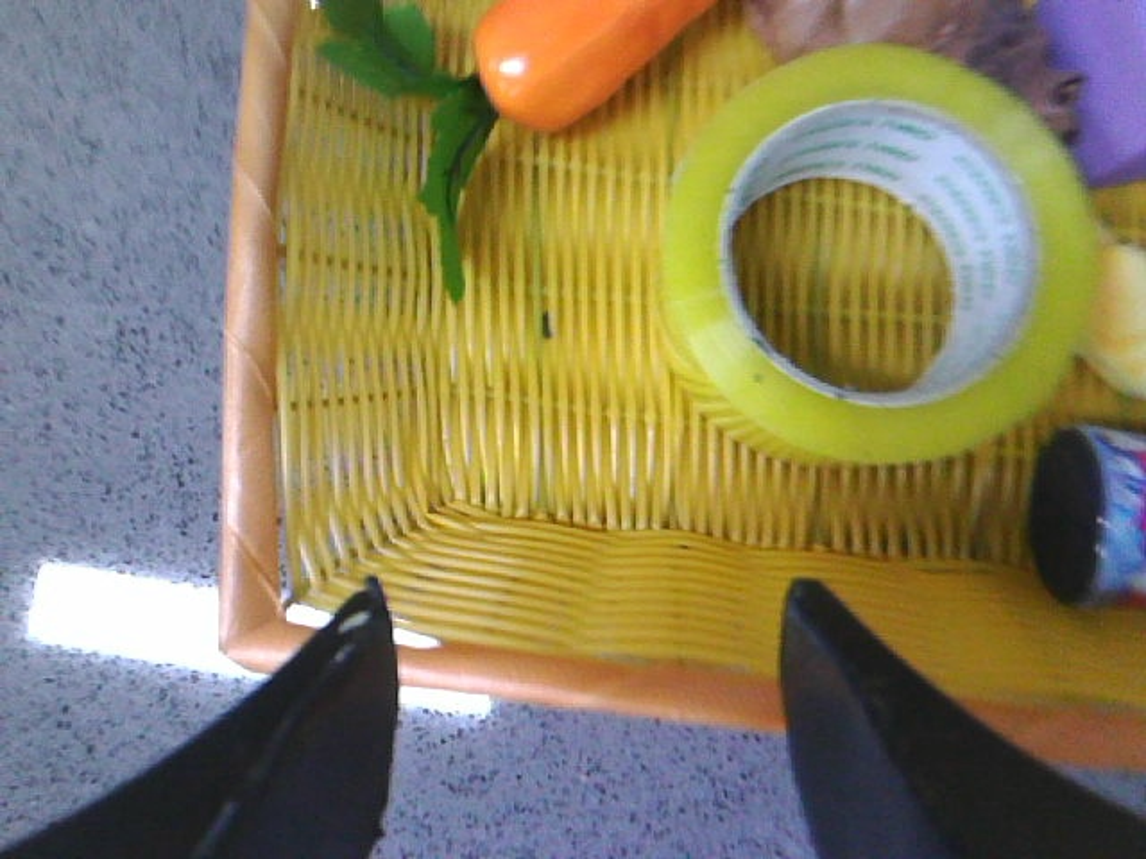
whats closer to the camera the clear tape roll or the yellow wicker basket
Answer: the clear tape roll
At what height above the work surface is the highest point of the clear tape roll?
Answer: 5.7 centimetres
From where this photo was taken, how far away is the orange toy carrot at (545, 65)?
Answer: 25.2 centimetres
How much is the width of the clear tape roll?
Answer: 11.1 centimetres
